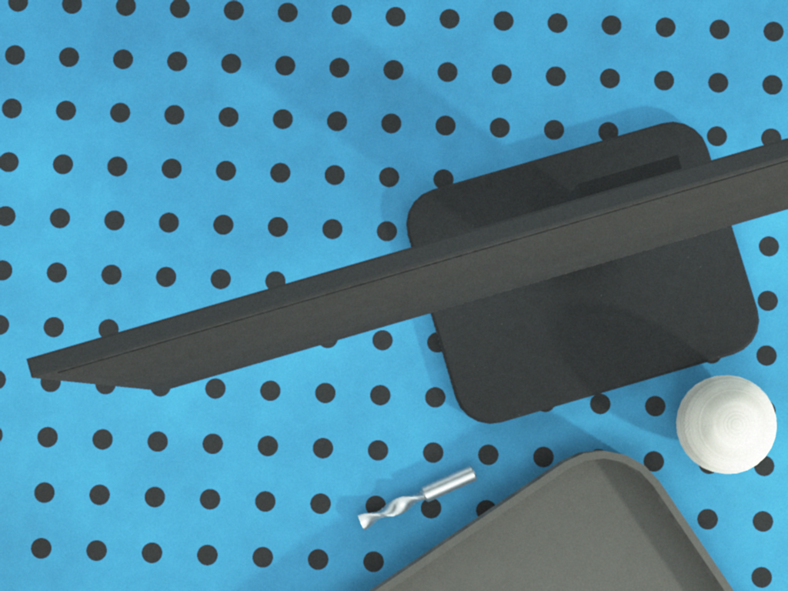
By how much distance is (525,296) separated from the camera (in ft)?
3.572

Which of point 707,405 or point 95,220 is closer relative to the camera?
point 707,405

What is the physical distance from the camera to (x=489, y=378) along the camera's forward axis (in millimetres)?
1084

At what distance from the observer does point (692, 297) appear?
3.572 ft

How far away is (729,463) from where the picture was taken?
1036 millimetres

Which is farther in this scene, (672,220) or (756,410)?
(756,410)

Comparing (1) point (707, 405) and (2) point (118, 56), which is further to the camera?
(2) point (118, 56)

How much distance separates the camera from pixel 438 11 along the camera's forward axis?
3.655 feet

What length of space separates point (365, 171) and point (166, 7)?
7.27 inches

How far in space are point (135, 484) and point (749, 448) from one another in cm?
42.1

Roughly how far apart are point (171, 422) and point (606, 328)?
1.020ft

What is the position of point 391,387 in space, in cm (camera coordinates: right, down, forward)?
(-0.2, 6.4, 109.4)

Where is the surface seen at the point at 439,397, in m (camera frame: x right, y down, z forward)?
(0.032, 0.071, 1.093)

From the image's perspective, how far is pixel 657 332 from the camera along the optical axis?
1087mm

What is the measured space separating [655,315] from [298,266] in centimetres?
25.2

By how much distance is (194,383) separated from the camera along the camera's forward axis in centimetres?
109.4

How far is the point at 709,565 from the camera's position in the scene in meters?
1.058
